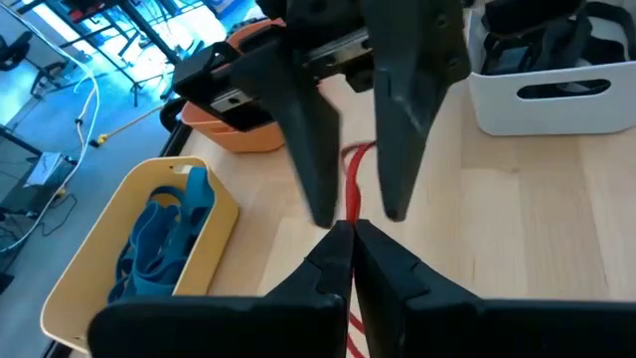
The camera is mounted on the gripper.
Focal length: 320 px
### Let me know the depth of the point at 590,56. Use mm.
297 mm

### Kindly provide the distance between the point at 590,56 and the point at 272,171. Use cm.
35.0 cm

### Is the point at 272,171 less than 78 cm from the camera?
yes

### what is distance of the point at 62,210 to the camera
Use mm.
2485 mm

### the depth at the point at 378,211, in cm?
32.1 cm

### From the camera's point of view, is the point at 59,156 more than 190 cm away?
yes

